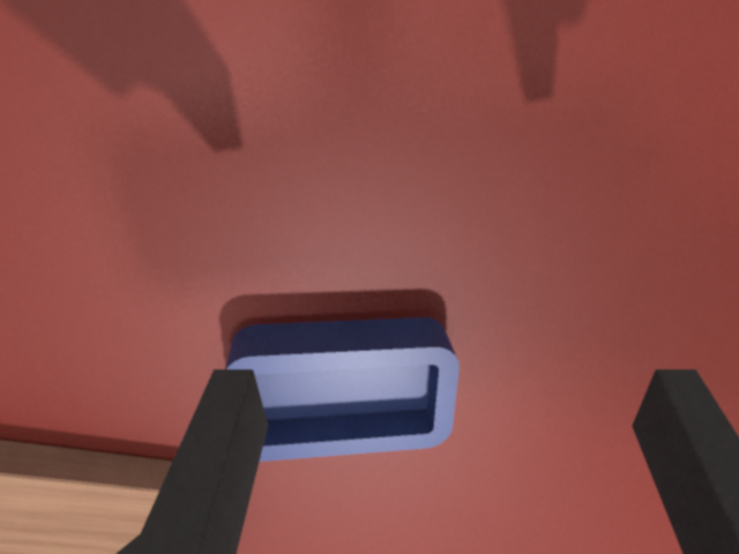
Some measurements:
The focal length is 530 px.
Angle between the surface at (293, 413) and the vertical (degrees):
89°
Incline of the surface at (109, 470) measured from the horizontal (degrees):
90°
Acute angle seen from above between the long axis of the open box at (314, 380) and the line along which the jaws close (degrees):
3°
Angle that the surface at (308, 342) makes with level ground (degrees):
90°
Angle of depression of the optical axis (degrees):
63°
